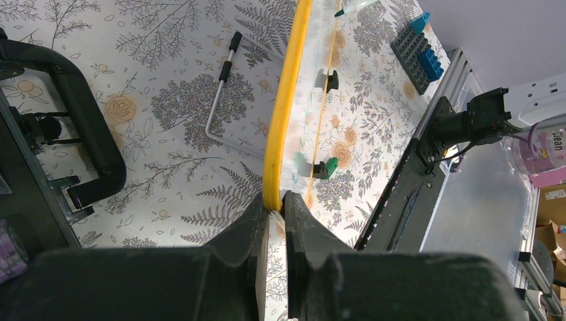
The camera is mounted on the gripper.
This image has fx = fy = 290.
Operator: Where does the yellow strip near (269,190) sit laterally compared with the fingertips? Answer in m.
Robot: Left: 0.004 metres
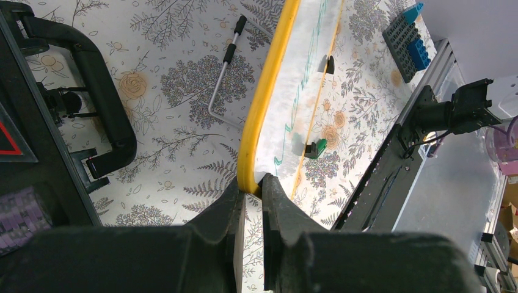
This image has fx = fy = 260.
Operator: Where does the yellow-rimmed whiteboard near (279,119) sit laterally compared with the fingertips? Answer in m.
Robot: Right: 0.014 metres
